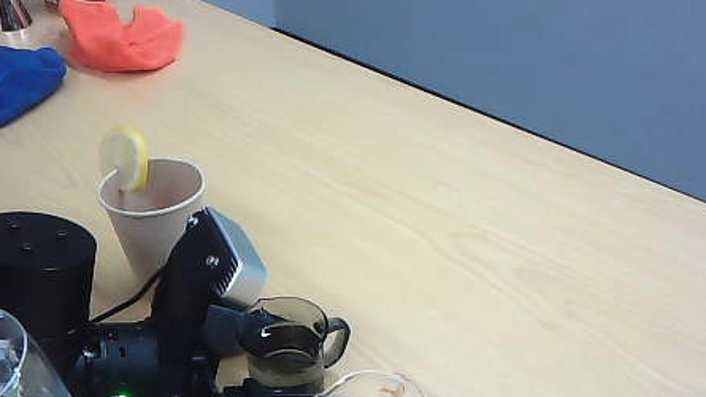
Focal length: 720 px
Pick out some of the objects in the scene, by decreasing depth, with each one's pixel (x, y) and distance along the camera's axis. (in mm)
1. lemon slice: [122, 151]; 526 mm
2. white paper cup: [148, 223]; 497 mm

